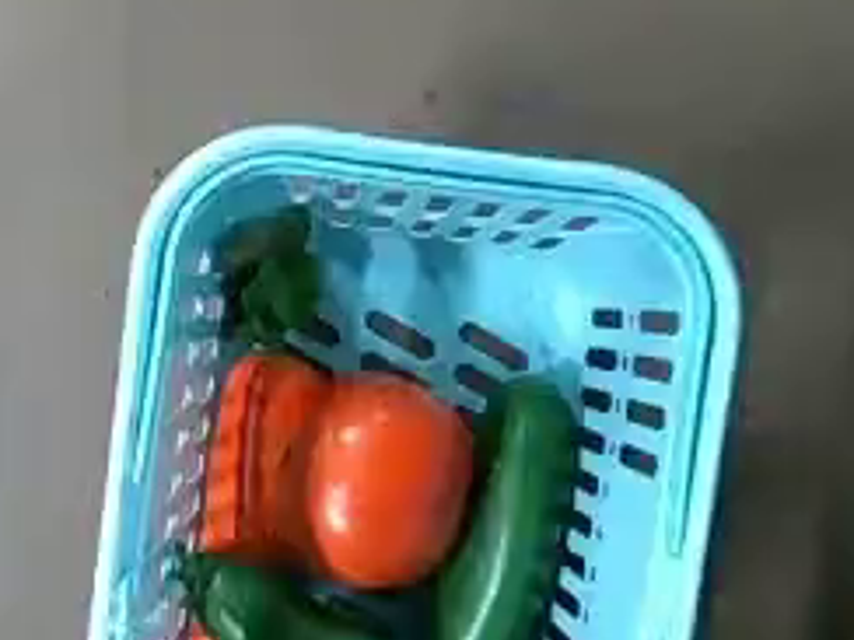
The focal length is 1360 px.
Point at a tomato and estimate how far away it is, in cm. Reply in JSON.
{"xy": [383, 480], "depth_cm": 52.7}
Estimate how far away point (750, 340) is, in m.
0.59
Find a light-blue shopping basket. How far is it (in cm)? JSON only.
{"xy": [435, 166], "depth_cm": 43.6}
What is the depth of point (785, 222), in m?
0.58
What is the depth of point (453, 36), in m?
0.58
